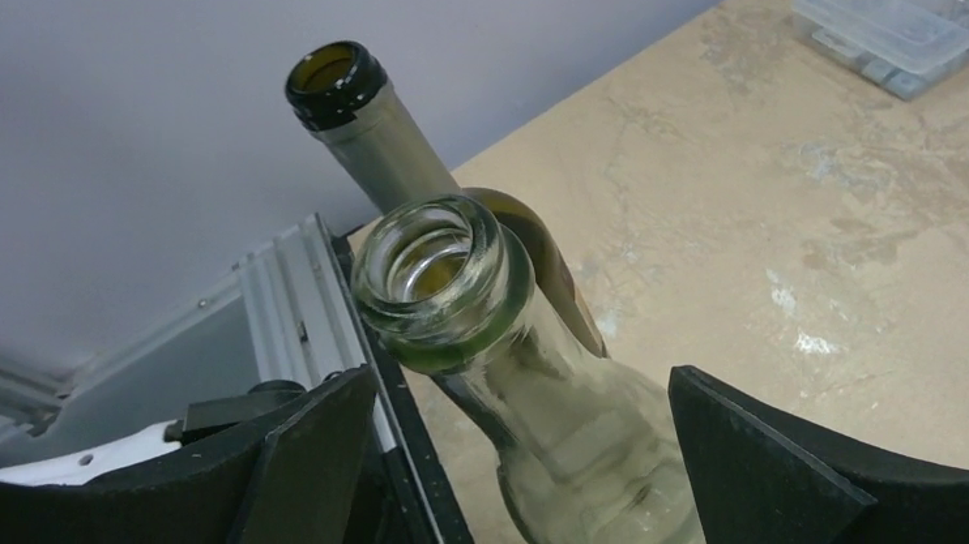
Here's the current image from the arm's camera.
[request] how far to the dark bottle at (348, 107) from the fingertips
(in cm)
[reply] 8.8 centimetres
